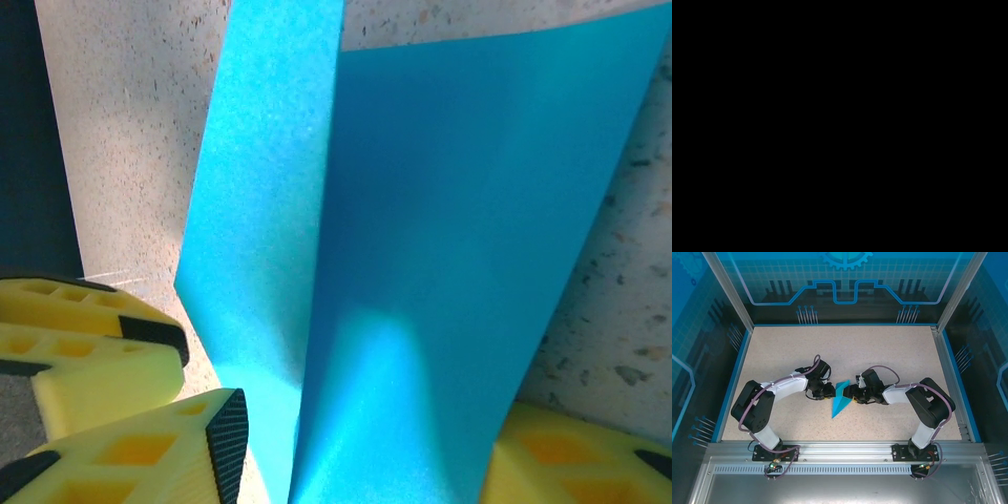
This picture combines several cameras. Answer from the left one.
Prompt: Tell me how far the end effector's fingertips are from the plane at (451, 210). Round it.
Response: Approx. 2 inches.

